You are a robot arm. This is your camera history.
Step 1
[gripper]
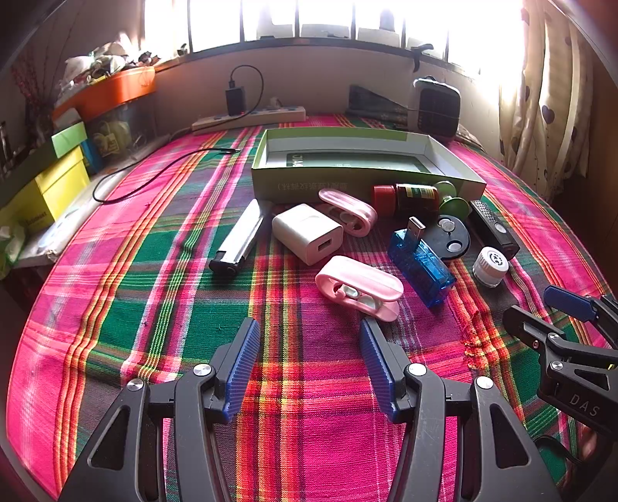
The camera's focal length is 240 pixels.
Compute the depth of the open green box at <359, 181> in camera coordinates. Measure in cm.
Roughly 19.5 cm
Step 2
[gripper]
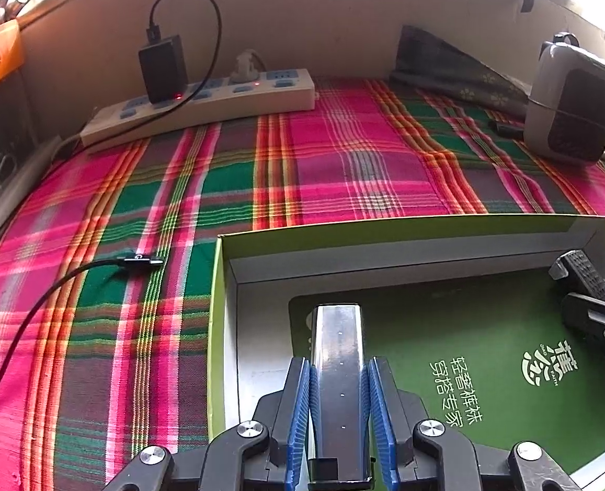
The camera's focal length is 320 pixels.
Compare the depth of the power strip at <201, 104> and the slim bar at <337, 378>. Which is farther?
The power strip
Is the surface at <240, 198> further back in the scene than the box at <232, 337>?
Yep
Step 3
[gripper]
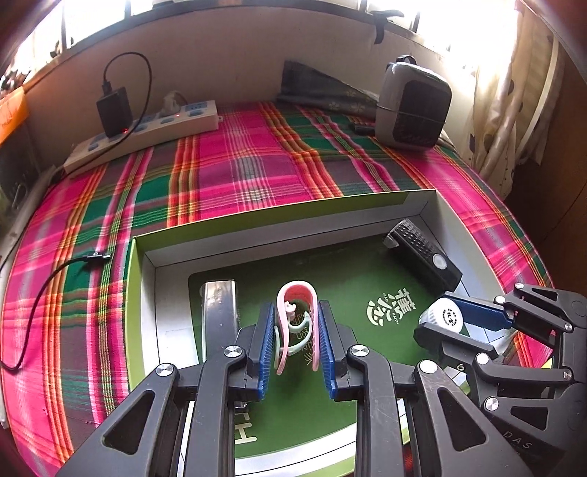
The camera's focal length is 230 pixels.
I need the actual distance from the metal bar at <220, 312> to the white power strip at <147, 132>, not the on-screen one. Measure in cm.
Roughly 26.4 cm
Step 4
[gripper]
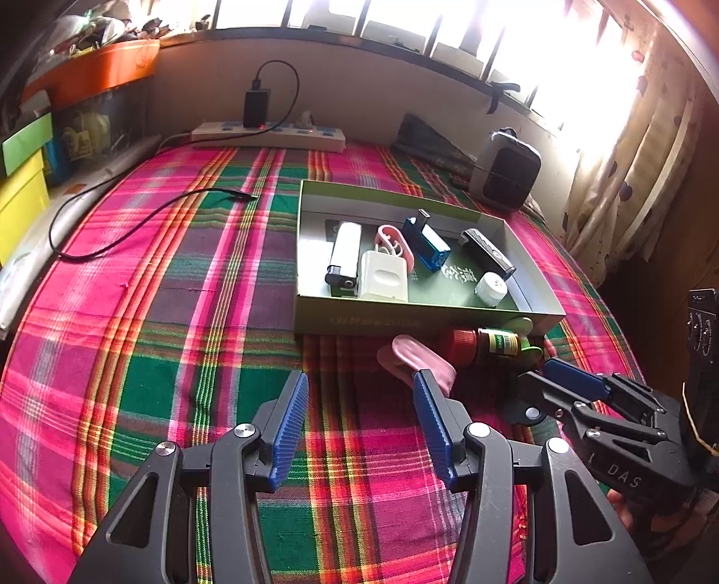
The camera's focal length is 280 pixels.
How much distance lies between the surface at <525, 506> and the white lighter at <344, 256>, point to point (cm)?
Roughly 22.6 cm
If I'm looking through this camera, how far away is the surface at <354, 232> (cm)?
Roughly 23.6 cm
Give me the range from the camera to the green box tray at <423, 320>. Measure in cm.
Roughly 17.3 cm
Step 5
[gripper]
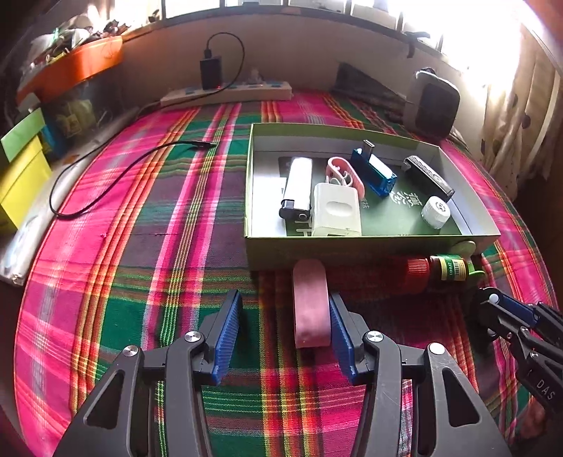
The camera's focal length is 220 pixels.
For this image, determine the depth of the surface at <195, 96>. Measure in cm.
Roughly 31.6 cm
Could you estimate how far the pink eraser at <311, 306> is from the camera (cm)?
Roughly 10.6 cm
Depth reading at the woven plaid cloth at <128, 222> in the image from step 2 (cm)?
Roughly 20.3 cm
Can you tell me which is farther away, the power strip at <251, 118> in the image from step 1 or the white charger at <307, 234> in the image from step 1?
The power strip
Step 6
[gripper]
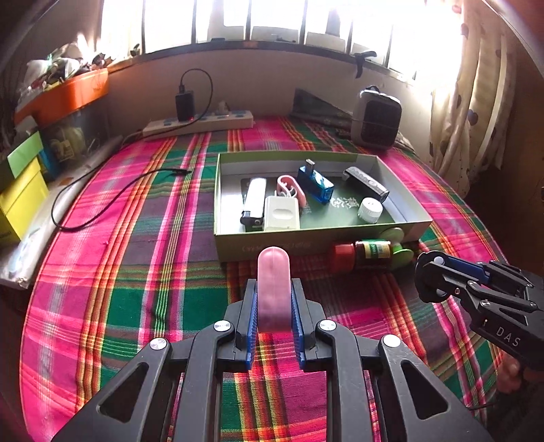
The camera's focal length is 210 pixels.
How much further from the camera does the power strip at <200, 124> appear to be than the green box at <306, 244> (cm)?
Roughly 21.3 cm
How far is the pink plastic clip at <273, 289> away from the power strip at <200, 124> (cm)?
Roughly 41.8 cm
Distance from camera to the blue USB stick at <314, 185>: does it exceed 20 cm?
Yep
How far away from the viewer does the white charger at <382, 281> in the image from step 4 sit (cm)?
Roughly 18.4 cm
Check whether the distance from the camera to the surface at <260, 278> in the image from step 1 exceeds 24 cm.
Nope
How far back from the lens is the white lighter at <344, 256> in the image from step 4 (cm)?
Roughly 21.1 cm
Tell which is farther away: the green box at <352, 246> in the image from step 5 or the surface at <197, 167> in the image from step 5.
The surface at <197, 167> in the image from step 5
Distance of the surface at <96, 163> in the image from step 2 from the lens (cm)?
Roughly 27.1 cm
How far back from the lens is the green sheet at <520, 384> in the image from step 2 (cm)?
Roughly 11.4 cm
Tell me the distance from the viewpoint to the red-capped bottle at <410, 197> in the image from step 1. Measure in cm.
Roughly 17.5 cm
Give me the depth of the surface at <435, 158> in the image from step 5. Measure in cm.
Roughly 22.2 cm
